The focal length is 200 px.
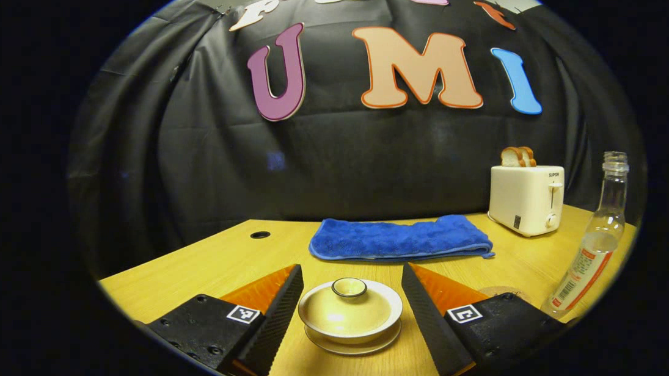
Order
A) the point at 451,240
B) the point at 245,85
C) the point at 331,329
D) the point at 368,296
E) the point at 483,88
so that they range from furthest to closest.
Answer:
the point at 245,85 > the point at 483,88 > the point at 451,240 > the point at 368,296 > the point at 331,329

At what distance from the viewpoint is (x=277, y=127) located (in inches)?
20.76

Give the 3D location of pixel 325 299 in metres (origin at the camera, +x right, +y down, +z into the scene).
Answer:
(-0.010, 0.102, 0.134)

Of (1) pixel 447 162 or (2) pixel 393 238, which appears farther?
(1) pixel 447 162

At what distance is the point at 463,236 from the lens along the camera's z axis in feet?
0.889

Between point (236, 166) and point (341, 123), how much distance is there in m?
0.379

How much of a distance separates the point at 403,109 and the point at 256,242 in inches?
20.20

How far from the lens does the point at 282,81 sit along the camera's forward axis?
1.501ft

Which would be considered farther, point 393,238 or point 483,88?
point 483,88

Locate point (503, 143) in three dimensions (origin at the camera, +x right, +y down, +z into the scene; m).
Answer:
(0.468, -0.139, 0.380)

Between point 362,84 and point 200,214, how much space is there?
2.279ft

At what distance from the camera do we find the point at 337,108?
1.514ft

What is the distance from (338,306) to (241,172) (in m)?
0.579

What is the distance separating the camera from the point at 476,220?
42.0cm

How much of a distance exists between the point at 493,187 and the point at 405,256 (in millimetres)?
351

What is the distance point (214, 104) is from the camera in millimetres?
547

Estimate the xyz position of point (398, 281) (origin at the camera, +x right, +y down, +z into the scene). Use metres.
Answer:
(0.086, 0.151, 0.236)

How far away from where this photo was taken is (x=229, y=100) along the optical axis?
54.6cm

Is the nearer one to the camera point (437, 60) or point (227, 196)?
point (437, 60)

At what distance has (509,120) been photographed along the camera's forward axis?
35.5 centimetres

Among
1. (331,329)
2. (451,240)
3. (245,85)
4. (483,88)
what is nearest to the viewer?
(331,329)

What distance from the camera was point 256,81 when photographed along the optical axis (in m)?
0.493

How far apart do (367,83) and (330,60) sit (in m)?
0.137
